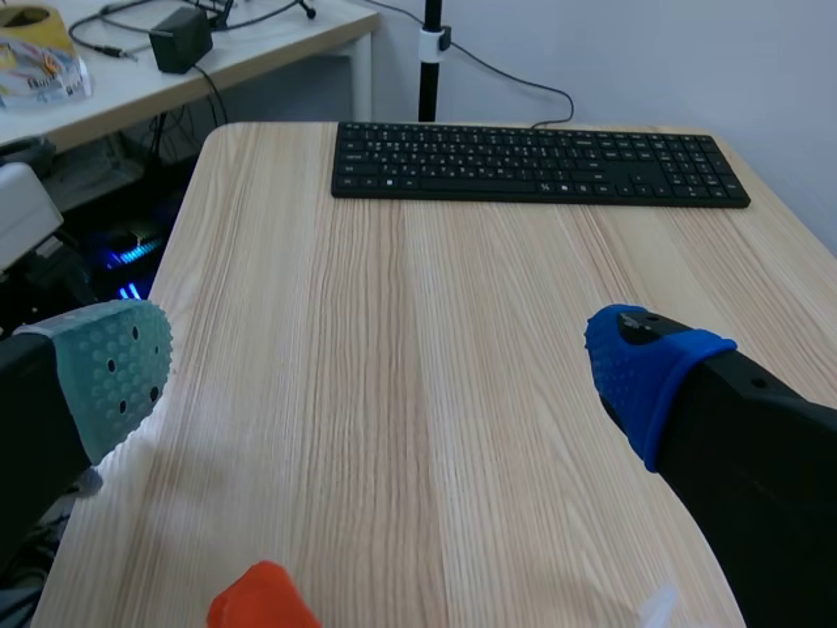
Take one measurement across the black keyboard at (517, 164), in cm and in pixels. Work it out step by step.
Physical size: about 40.7 cm
Edges: (335, 160), (732, 170)
Size in the image = sqrt((732 - 335)^2 + (170 - 160)^2) = 397 px
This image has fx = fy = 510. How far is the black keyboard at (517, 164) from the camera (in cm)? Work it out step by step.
Distance = focal length * physical size / size in the image = 510 * 40.7 / 397 = 52.3 cm
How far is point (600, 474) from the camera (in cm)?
31.0
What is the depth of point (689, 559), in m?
0.28
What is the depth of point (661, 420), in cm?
9.2
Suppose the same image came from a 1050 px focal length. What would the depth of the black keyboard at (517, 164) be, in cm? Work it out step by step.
Distance = focal length * physical size / size in the image = 1050 * 40.7 / 397 = 107.6 cm
